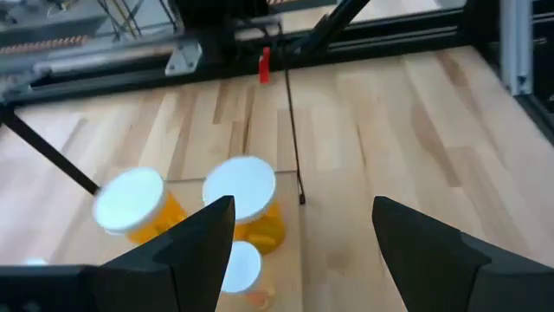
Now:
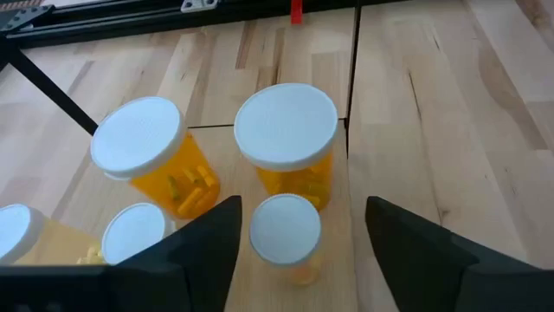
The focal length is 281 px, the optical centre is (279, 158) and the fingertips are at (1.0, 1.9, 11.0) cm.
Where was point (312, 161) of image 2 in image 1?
[259, 217]
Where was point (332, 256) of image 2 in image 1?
[282, 285]
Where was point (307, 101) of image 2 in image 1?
[256, 172]
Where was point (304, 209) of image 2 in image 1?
[251, 253]
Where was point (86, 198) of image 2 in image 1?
[83, 247]
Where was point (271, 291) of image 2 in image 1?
out of view
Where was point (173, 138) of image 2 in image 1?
[159, 201]
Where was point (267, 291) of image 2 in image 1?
out of view
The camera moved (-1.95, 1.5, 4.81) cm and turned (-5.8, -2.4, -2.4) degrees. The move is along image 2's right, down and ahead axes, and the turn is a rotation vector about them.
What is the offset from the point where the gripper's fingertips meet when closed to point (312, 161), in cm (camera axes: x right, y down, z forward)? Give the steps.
Match in image 1: (259, 217)
Lens distortion: small
Without the rotation = (259, 217) rotated by (5.8, 2.4, 2.4) degrees = (269, 187)
Parallax in x = 269 − 312 = -43 px
Pixels from centre = 269 − 279 = -10 px
Depth = (focal length × move right − pixels from centre × move ahead) ÷ parallax = (281 × (-1.95) − (-10) × 4.81) ÷ (-43) = (-547.95 − (-48.1)) ÷ (-43) = -499.85 ÷ (-43) = 11.6 cm
Right of the camera = (x − centre x) × depth ÷ focal length = (312 − 279) × 11.6 ÷ 281 = 1.4 cm
Down from the camera = (y − centre y) × depth ÷ focal length = (161 − 158) × 11.6 ÷ 281 = 0.1 cm
Offset = (right, down, depth) − fingertips = (1.4, 0.1, 11.6) − (1.0, 1.9, 11.0) = (0.4, -1.8, 0.6) cm
Between the fingers? maybe
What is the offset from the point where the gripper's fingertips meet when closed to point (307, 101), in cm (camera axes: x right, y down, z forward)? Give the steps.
Match in image 1: (256, 172)
Lens distortion: small
Without the rotation = (256, 172) rotated by (5.8, 2.4, 2.4) degrees = (268, 143)
Parallax in y = 143 − 101 = 42 px
Pixels from centre = 143 − 158 = -15 px
Depth = (focal length × move down − pixels from centre × move ahead) ÷ parallax = (281 × 1.5 − (-15) × 4.81) ÷ 42 = (421.5 − (-72.15)) ÷ 42 = 493.65 ÷ 42 = 11.8 cm
Right of the camera = (x − centre x) × depth ÷ focal length = (307 − 279) × 11.8 ÷ 281 = 1.2 cm
Down from the camera = (y − centre y) × depth ÷ focal length = (101 − 158) × 11.8 ÷ 281 = -2.4 cm
Offset = (right, down, depth) − fingertips = (1.2, -2.4, 11.8) − (1.0, 1.9, 11.0) = (0.2, -4.3, 0.8) cm
Between the fingers? no
